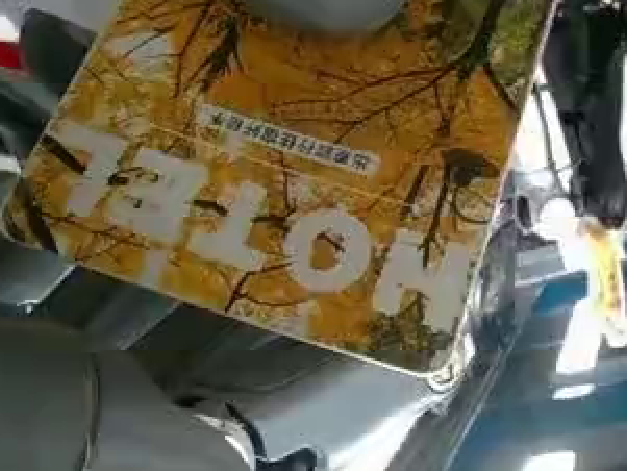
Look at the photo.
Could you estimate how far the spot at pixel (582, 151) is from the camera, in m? It's 1.939 meters away.
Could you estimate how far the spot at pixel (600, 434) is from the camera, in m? It's 4.419 meters away.
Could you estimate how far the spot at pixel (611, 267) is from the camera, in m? It's 2.009 meters away.
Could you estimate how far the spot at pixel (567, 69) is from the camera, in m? It's 1.946 meters away.
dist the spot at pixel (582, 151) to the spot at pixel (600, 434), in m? About 2.860 meters apart.
